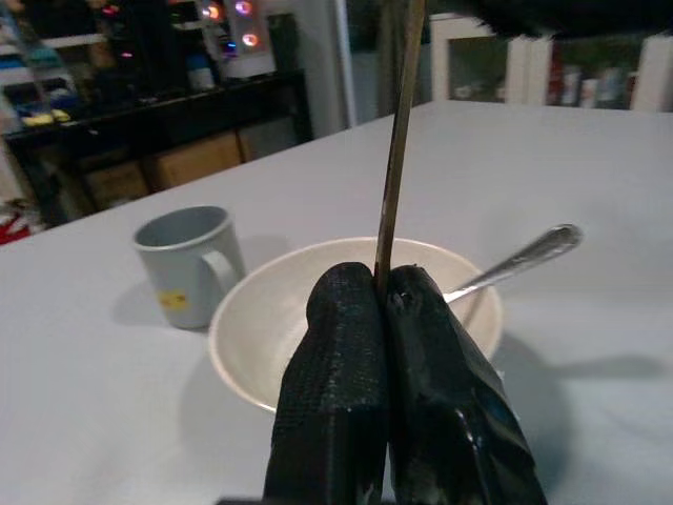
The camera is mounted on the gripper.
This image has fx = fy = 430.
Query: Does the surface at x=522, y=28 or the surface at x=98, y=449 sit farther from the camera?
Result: The surface at x=98, y=449 sits farther back.
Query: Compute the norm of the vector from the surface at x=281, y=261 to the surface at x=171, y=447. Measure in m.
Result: The distance is about 0.132 m.
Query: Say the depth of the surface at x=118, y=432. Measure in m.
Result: Depth: 0.265 m.
